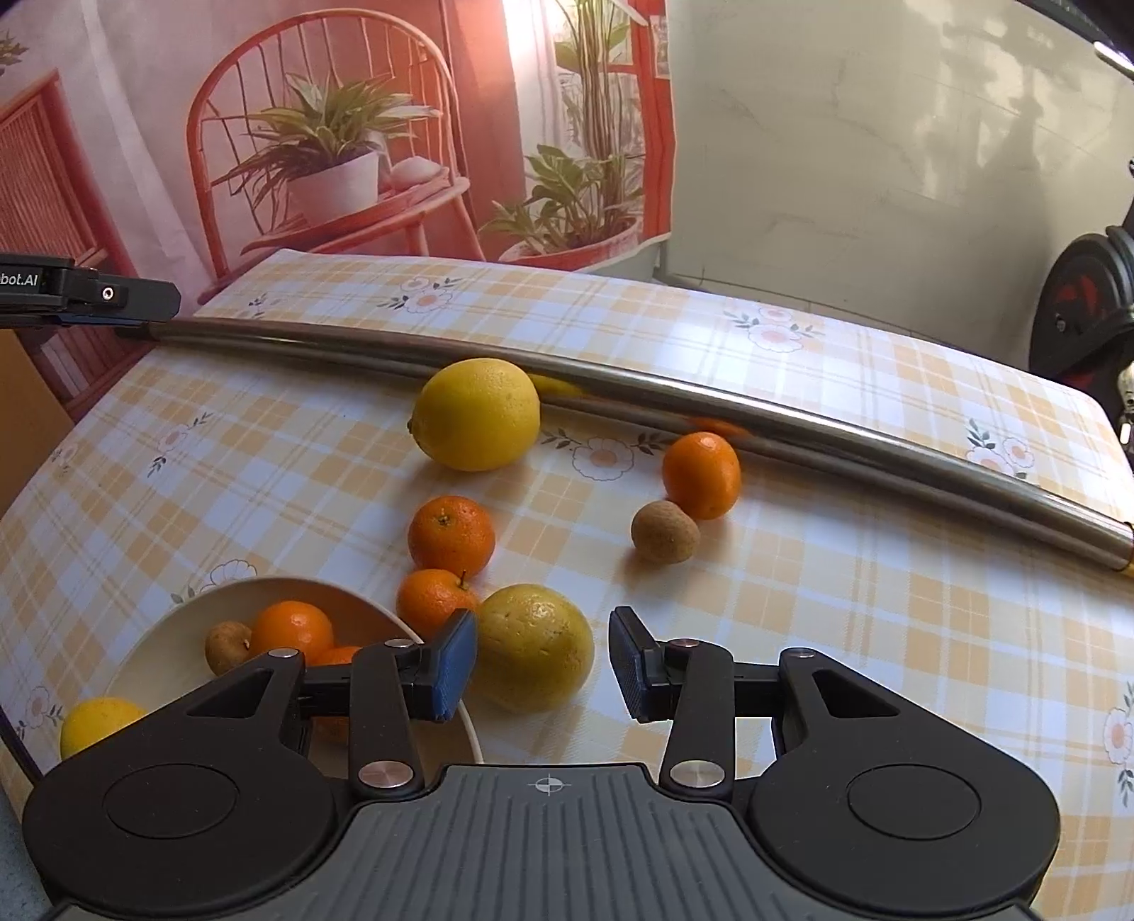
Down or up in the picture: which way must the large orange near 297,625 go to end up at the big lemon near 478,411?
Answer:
up
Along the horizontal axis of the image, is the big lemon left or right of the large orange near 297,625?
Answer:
right
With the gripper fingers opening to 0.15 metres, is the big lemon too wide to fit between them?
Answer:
No.
